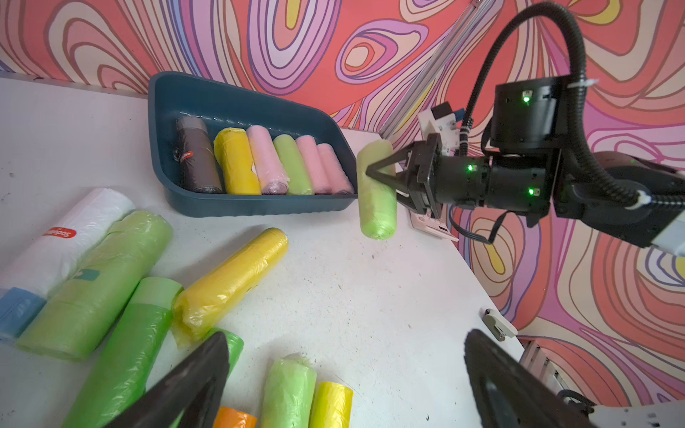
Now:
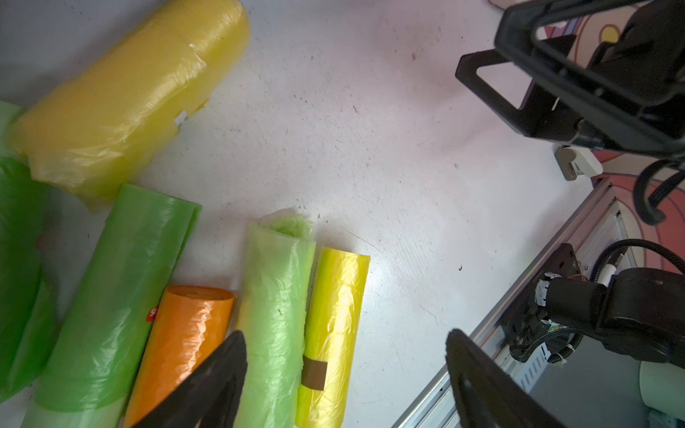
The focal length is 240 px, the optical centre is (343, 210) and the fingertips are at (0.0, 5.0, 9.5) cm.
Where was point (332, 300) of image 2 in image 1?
[326, 424]
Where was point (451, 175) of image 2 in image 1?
[407, 334]
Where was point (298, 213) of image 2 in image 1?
[302, 357]
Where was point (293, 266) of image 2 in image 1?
[304, 387]
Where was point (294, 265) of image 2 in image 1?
[304, 386]
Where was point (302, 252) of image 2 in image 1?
[309, 378]
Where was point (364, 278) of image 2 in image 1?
[349, 409]
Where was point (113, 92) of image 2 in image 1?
[226, 278]
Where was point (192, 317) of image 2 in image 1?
[234, 426]
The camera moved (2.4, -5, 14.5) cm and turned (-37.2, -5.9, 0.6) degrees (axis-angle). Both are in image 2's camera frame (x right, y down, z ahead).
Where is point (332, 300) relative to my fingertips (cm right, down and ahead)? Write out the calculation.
Match in image 1: (326, 424)
Lens distortion: small, but non-square pixels can throw off triangulation
Depth ≈ 18.9 cm
Right of the camera ≈ -0.9 cm
Down from the camera ≈ 6.7 cm
Offset = (right, down, depth) - fingertips = (-0.9, 6.7, 18.9) - (0.0, 5.0, 9.5) = (-0.9, 1.7, 9.4) cm
Between the fingers? no
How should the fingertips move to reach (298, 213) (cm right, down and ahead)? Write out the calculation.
Match in image 1: (302, 357)
Lens distortion: small
With the camera's turn undone = (302, 357) rotated by (37.2, 5.9, -0.6) degrees = (332, 186)
Disparity in x = 332 - 298 = 34 px
Pixels from centre = 332 - 343 = -11 px
Depth = (focal length × move right - pixels from centre × move ahead) / disparity = (240 × 2.4 - (-11) × 14.5) / 34 = (576 - (-159.5)) / 34 = 735.5 / 34 = 21.6 cm
Right of the camera = (x - centre x) × depth / focal length = (298 - 343) × 21.6 / 240 = -4.1 cm
Down from the camera = (y - centre y) × depth / focal length = (213 - 210) × 21.6 / 240 = 0.3 cm
Offset = (right, down, depth) - fingertips = (-4.1, 0.3, 21.6) - (0.0, 5.0, 9.5) = (-4.1, -4.7, 12.1) cm
Between the fingers? no
